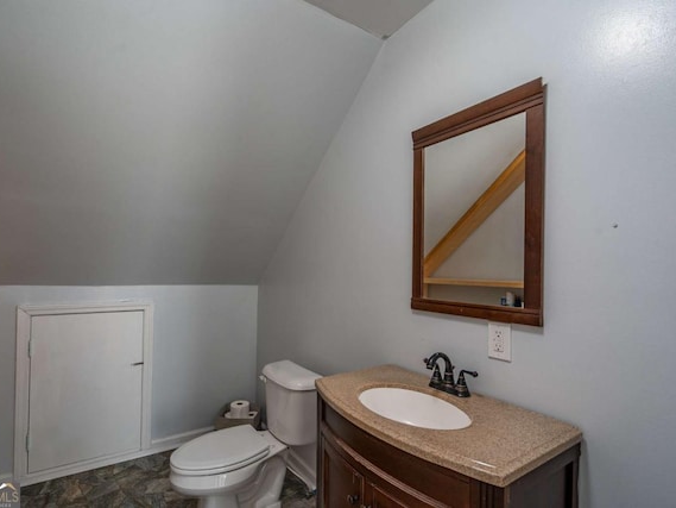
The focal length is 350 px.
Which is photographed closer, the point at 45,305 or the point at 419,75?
the point at 419,75

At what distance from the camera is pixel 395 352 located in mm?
1601

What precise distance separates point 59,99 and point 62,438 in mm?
1978

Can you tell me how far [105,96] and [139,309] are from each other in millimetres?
1429

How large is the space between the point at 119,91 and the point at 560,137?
1674 mm

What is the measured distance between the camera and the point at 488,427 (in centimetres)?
98

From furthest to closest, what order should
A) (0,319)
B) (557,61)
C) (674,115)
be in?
(0,319), (557,61), (674,115)

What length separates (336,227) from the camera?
198 centimetres

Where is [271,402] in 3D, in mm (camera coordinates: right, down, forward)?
(-374, 825, 1945)

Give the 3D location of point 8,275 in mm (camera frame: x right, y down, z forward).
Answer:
(-1885, 122, 1940)

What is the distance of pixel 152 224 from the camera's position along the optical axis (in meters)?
2.03

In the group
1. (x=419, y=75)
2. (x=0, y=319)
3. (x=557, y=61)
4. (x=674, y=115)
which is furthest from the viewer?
(x=0, y=319)

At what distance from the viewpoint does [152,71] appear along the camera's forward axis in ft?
4.77

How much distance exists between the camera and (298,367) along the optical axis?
2039 millimetres

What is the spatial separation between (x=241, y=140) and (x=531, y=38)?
132 centimetres

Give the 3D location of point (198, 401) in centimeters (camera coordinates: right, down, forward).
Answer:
(-105, 111, 260)

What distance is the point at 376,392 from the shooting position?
1.31 meters

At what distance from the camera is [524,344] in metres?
1.15

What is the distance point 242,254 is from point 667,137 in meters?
2.21

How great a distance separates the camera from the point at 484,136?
1287 mm

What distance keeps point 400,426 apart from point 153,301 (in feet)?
6.77

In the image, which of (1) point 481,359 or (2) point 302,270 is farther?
(2) point 302,270

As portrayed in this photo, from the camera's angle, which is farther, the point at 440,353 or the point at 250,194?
the point at 250,194
